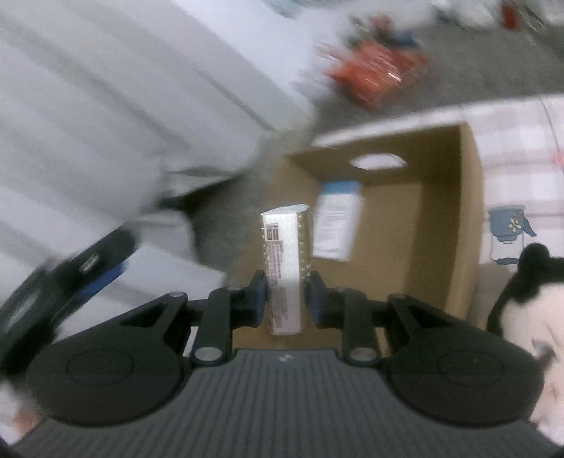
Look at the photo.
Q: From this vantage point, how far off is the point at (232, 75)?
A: 120.8 cm
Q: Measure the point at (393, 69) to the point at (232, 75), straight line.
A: 79.8 cm
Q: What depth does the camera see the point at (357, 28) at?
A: 118.6 cm
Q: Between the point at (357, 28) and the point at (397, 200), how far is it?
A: 134.4 cm
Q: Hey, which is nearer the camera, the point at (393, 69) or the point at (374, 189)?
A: the point at (374, 189)
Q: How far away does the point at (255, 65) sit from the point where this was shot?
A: 114.1 cm
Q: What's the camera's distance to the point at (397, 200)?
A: 38.5 cm
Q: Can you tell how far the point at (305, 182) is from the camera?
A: 46.6 cm
